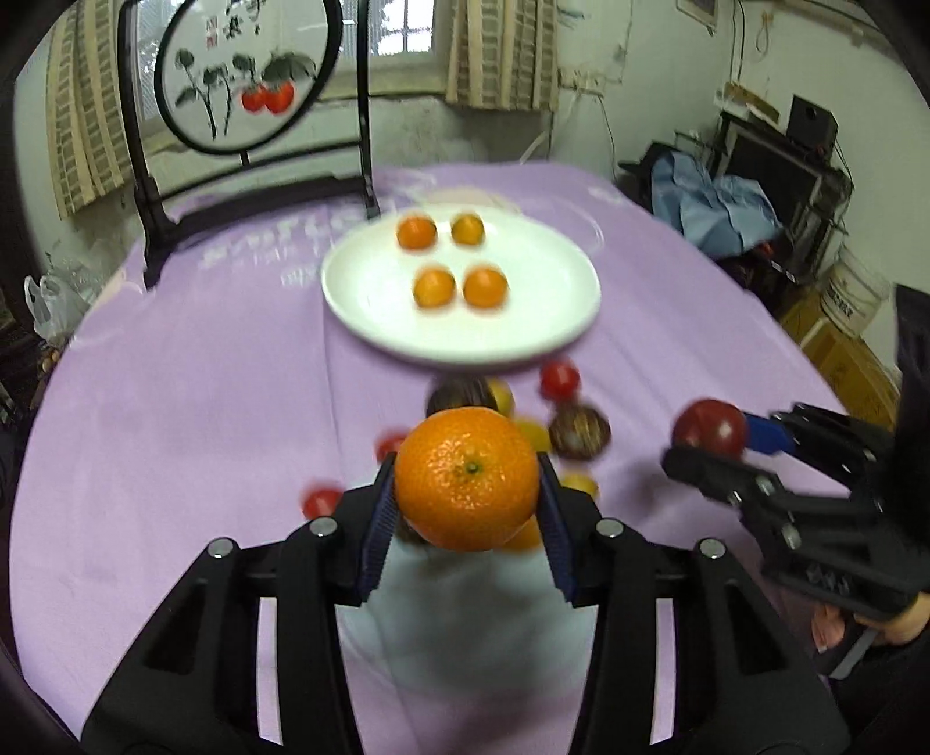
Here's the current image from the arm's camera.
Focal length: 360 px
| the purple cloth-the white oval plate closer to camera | purple cloth |
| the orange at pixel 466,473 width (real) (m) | 0.042 |
